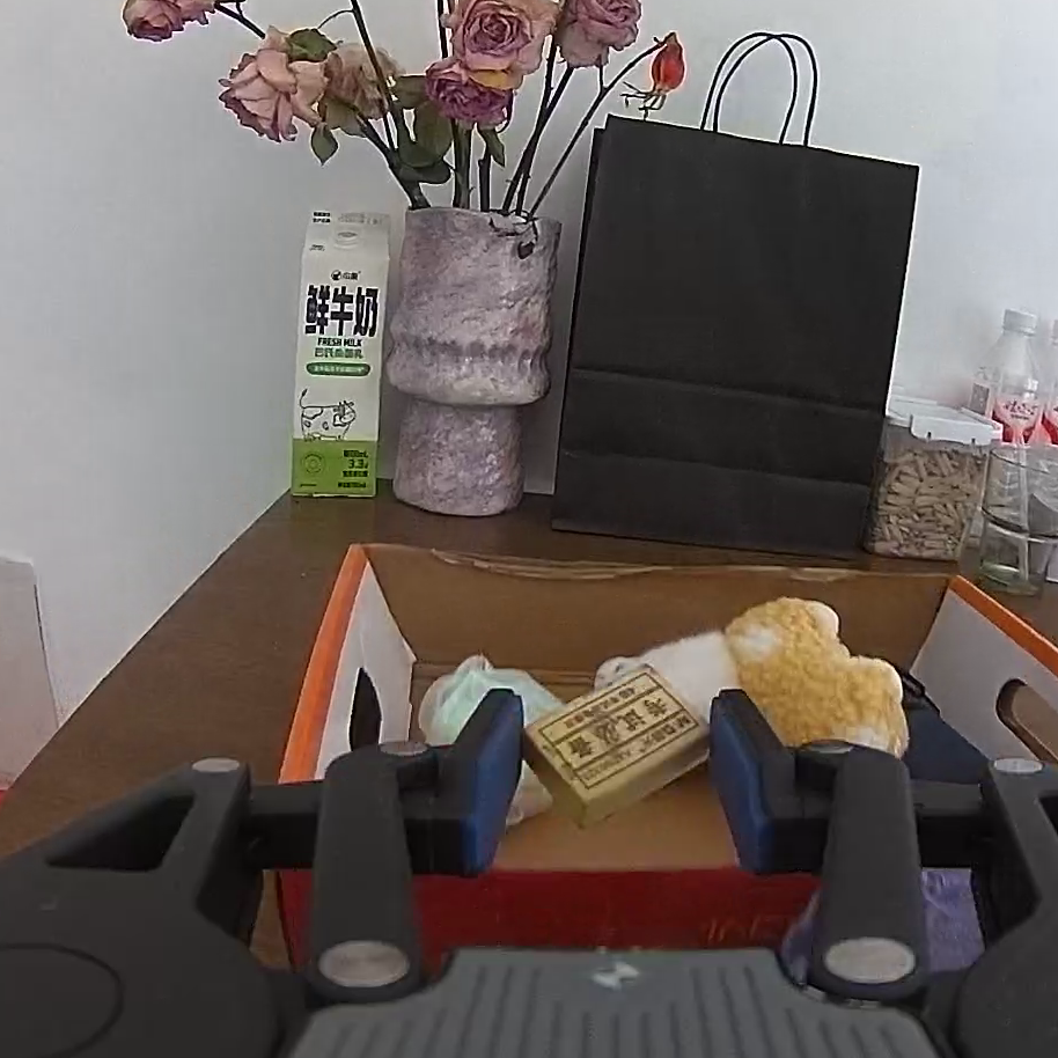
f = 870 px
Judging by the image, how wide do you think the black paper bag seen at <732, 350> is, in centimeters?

25.6 centimeters.

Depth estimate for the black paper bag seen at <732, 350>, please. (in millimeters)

663 millimeters.

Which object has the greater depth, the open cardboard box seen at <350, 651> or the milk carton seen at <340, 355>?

The milk carton.

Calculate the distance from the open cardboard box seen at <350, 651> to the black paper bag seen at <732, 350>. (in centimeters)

42.6 centimeters.

